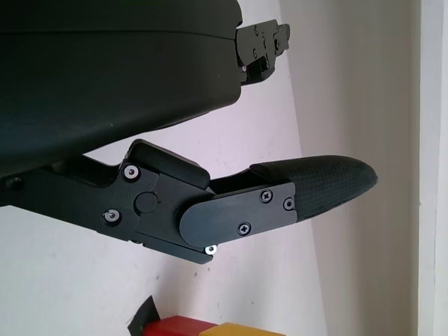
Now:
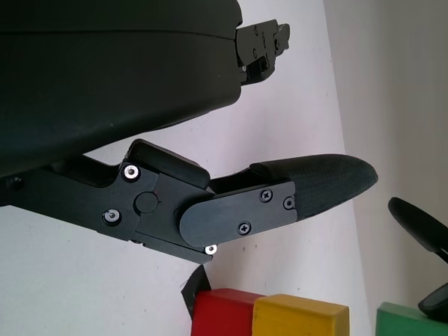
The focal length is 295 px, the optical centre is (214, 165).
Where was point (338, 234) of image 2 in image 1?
[295, 245]
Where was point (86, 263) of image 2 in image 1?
[21, 316]
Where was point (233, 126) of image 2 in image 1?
[185, 154]
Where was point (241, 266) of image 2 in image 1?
[193, 291]
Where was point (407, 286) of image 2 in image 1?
[359, 290]
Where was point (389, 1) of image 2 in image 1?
[343, 24]
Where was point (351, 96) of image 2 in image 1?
[309, 112]
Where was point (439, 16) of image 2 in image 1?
[386, 43]
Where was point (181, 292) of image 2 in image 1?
[128, 327]
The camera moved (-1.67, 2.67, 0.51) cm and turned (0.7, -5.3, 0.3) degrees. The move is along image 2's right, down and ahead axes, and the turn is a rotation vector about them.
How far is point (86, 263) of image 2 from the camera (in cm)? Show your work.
Same point in image 1: (21, 316)
Lens distortion: small
With the camera's turn undone = (21, 316) rotated by (-0.7, 5.3, -0.3) degrees = (58, 313)
Disparity in y = 313 - 263 = 50 px
Pixels from centre = 313 - 165 = 148 px
Depth = (focal length * move down - pixels from centre * move ahead) / disparity = (295 * 2.67 - 148 * 0.51) / 50 = (787.65 - 75.48) / 50 = 712.17 / 50 = 14.2 cm
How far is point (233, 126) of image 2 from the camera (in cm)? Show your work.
Same point in image 1: (185, 154)
Lens distortion: small
With the camera's turn undone = (185, 154) rotated by (-0.7, 5.3, -0.3) degrees = (212, 158)
Disparity in y = 158 - 126 = 32 px
Pixels from centre = 158 - 165 = -7 px
Depth = (focal length * move down - pixels from centre * move ahead) / disparity = (295 * 2.67 - (-7) * 0.51) / 32 = (787.65 - (-3.57)) / 32 = 791.22 / 32 = 24.7 cm
